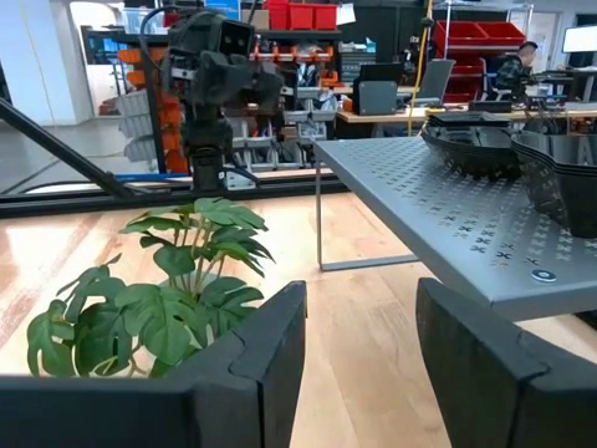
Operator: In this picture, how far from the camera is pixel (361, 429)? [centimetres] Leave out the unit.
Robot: 27.9
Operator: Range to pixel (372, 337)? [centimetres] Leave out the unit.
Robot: 37.0
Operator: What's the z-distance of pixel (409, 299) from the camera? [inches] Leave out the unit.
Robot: 16.7
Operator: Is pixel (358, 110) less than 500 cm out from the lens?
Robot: Yes.
